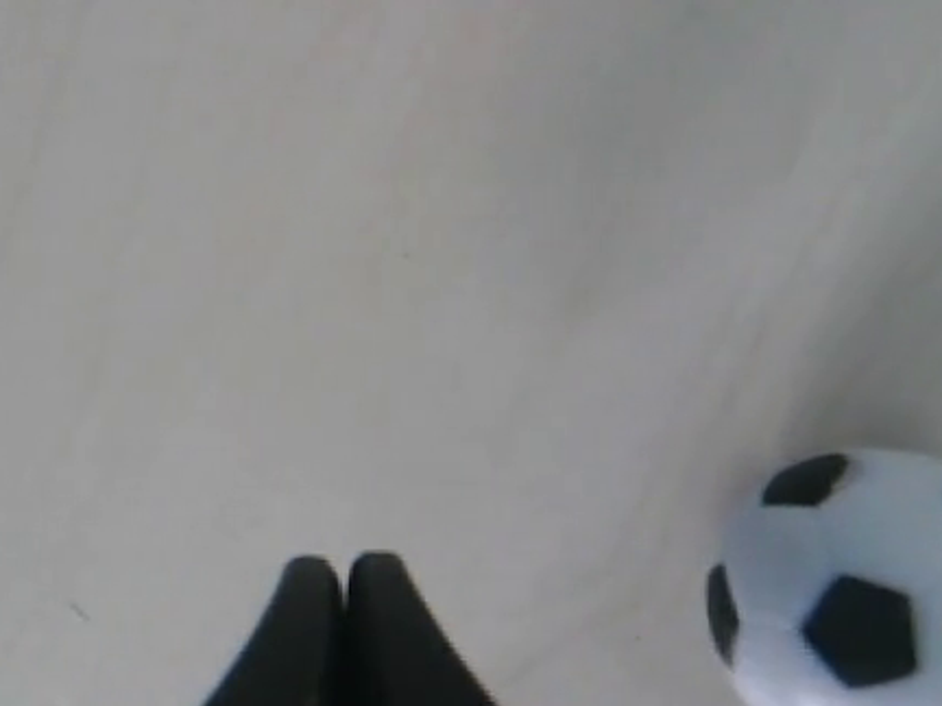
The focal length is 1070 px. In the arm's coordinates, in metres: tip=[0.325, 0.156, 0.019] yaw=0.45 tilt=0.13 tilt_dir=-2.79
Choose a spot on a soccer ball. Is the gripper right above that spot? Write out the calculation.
Soccer ball: at (888, 619)
Spot straight below the gripper: (370, 523)
Error right in the picture ≈ 0.052 m
Error up in the picture ≈ 0.013 m (as if seen from straight overhead; perspective puts the point's pixel below the landing spot)
Picture right, in the arm's axes = (cos(yaw), sin(yaw)) = (cos(0.45), sin(0.45)) = (0.900, 0.435)
Picture up, in the arm's axes = (-sin(yaw), cos(yaw)) = (-0.435, 0.900)
Move = error right × picture right + error up × picture up = 0.052 × (0.900, 0.435) + 0.013 × (-0.435, 0.900) = (0.041, 0.034) m
New position = tip + move = (0.325, 0.156) + (0.041, 0.034) = (0.366, 0.190) m
Length of the move = √(0.041² + 0.034²) = 0.053 m
Lined up (within 0.02 m)? 0.053 ≥ 0.02, so no
